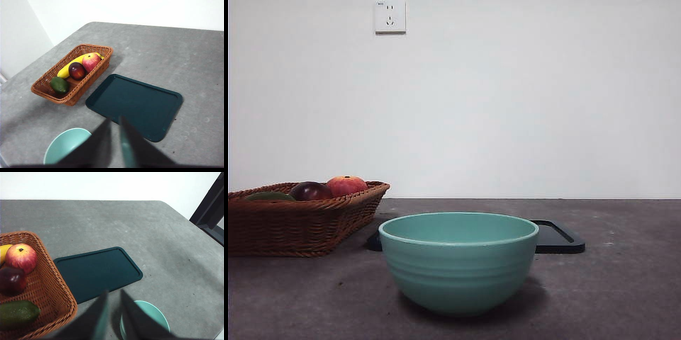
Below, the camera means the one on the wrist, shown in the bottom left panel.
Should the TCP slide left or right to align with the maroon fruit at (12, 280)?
Left.
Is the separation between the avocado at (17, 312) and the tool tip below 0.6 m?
Yes.
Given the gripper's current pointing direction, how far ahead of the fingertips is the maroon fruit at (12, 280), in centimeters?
18.9 cm.
